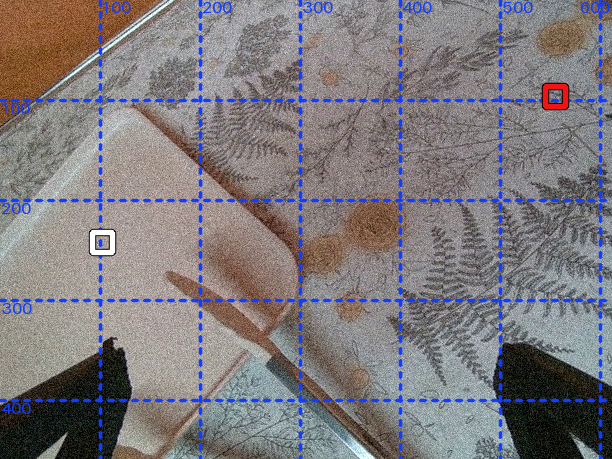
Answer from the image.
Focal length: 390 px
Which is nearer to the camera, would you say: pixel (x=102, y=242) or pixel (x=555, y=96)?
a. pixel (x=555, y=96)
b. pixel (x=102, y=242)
a
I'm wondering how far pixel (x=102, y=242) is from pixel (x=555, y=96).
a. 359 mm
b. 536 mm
a
